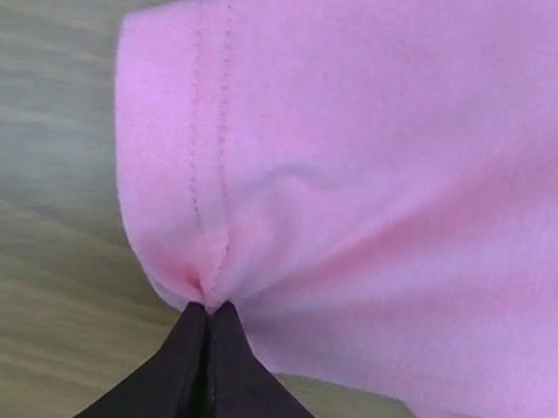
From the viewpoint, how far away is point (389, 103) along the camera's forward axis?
5.22 inches

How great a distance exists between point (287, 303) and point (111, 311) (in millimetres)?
43

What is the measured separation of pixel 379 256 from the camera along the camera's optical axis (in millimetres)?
142

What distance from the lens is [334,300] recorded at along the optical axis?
145 mm

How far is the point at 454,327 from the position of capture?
0.148 m

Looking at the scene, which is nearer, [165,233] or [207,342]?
[207,342]

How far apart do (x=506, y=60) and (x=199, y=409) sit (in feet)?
0.294

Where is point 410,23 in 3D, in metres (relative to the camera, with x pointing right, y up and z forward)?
(0.025, 0.036, 0.128)

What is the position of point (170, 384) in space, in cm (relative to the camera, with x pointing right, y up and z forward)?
(-1.6, -2.6, 9.4)

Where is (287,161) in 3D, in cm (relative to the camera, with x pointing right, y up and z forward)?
(0.2, 1.0, 13.6)

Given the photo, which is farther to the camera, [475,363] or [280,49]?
[475,363]

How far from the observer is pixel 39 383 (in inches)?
6.25

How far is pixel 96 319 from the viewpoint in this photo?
0.153 meters

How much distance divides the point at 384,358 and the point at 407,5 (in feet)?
0.257

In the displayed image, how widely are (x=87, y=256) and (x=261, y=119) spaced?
0.052 m

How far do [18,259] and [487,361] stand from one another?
0.371 ft

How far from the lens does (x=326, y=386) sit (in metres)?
0.158

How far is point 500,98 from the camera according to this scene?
5.20 inches

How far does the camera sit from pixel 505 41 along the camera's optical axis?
128 millimetres

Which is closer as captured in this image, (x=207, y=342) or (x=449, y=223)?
(x=207, y=342)
